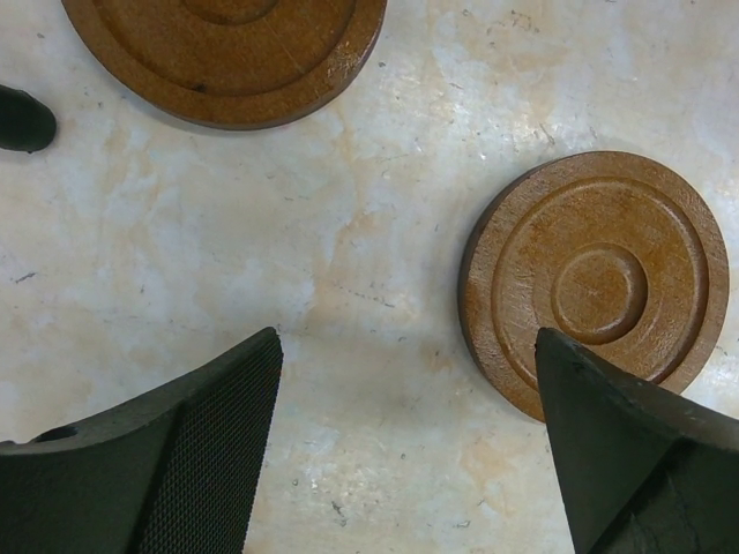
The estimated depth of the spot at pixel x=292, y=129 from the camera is 0.185 m.
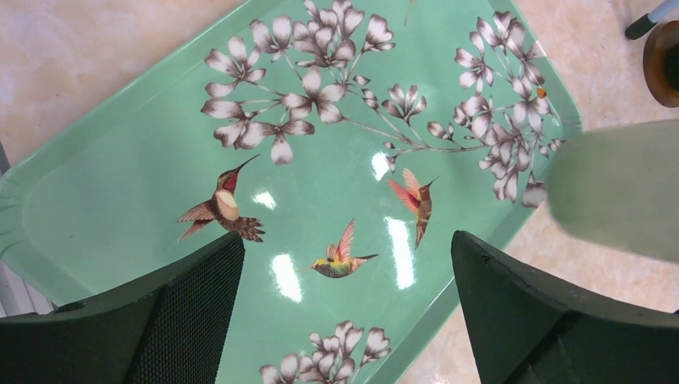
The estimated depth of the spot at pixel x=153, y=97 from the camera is 0.256 m.
